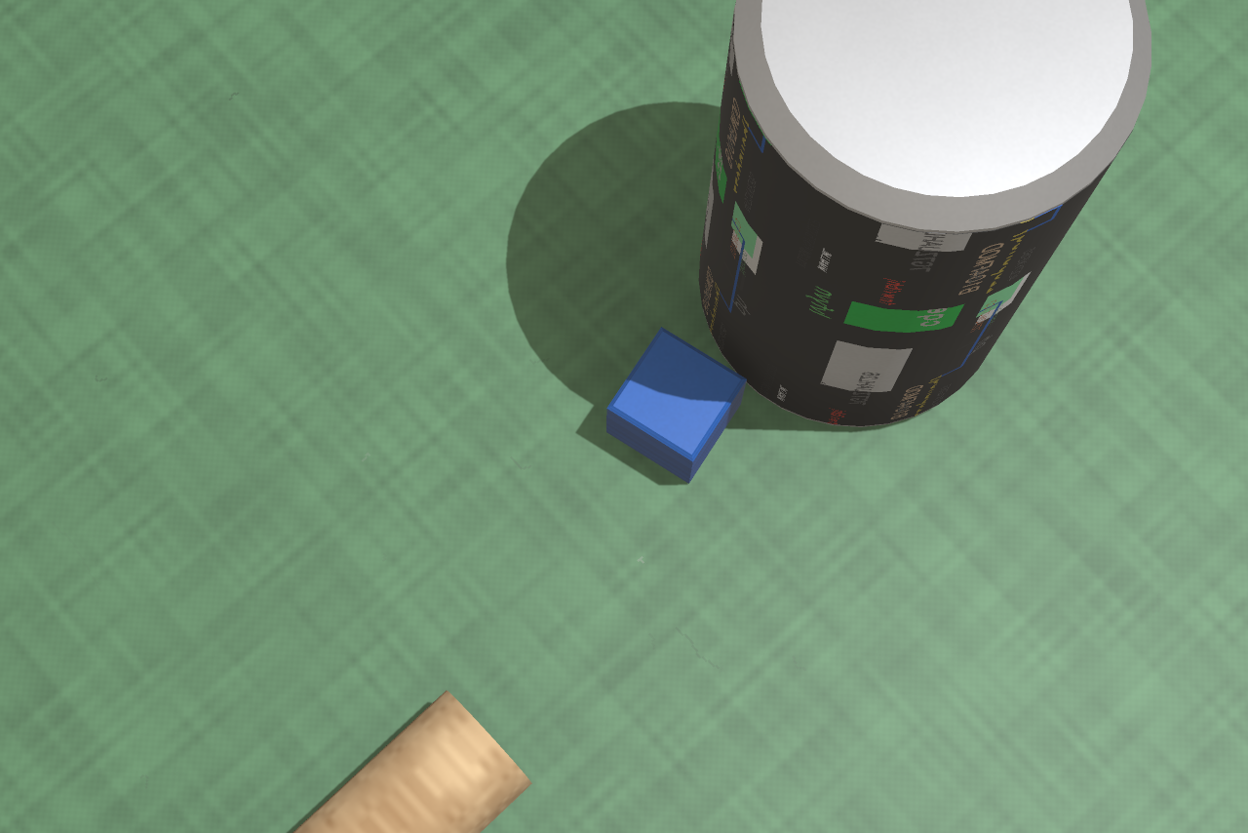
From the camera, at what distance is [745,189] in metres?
0.323

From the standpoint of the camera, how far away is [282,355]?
40.8 centimetres

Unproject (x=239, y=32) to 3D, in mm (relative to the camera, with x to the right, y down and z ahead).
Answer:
(-86, -86, 429)

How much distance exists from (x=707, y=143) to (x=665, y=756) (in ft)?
0.442

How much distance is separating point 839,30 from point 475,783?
0.158 m

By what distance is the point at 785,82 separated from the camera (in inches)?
11.55

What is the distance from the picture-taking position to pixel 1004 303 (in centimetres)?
34.2

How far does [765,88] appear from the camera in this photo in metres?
0.295

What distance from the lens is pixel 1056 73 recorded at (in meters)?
0.294

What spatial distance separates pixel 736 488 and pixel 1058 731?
82 mm

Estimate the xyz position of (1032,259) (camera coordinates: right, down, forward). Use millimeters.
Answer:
(68, -26, 320)

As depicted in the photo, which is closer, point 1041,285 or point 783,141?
point 783,141

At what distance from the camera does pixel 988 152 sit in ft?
0.954

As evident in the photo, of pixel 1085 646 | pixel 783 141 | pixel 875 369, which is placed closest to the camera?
pixel 783 141

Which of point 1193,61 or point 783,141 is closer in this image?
point 783,141

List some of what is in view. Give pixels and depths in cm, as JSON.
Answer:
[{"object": "can", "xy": [902, 185], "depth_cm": 28.9}]

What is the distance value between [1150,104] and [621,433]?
142 mm

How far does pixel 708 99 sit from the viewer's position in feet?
1.396
